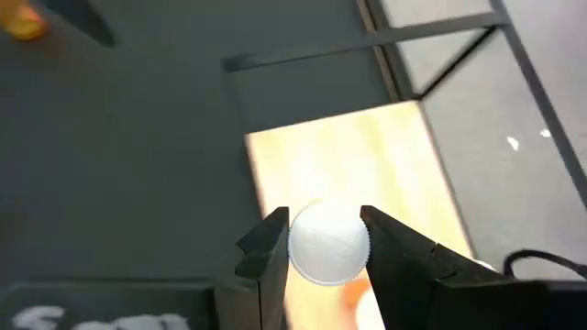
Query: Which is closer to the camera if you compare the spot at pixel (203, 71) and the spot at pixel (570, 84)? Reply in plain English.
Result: That would be the spot at pixel (203, 71).
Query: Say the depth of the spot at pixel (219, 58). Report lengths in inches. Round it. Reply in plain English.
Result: The spot at pixel (219, 58) sits about 15 inches away.
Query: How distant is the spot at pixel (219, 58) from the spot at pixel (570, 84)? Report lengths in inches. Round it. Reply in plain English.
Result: Roughly 45 inches.
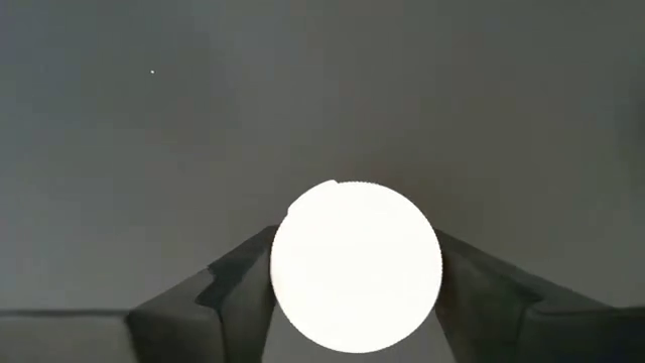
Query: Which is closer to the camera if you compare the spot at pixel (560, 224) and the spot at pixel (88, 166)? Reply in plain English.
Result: That would be the spot at pixel (560, 224).
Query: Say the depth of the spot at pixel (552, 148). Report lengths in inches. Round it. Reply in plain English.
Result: The spot at pixel (552, 148) sits about 5 inches away.
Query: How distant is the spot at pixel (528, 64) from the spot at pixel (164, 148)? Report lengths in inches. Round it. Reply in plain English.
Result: Roughly 7 inches.
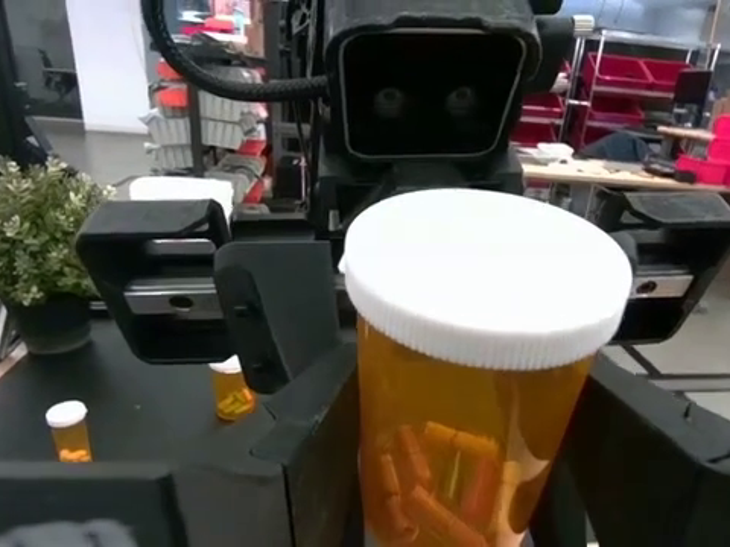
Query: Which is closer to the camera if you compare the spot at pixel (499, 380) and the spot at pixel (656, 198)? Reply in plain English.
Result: That would be the spot at pixel (499, 380).
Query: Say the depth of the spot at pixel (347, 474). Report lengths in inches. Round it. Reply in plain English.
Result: The spot at pixel (347, 474) sits about 4 inches away.
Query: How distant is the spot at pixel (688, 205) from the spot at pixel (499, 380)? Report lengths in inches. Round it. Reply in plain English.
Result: Roughly 4 inches.
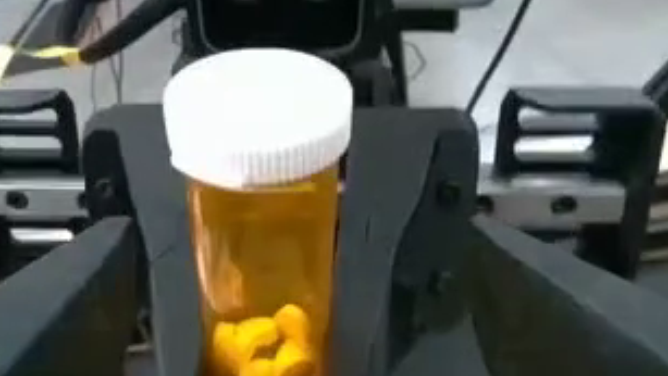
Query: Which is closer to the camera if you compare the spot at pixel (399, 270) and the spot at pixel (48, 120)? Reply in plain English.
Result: That would be the spot at pixel (399, 270).
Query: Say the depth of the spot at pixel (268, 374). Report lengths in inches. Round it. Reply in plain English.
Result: The spot at pixel (268, 374) sits about 5 inches away.
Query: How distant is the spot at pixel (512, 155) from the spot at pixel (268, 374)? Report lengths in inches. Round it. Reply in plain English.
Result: Roughly 4 inches.
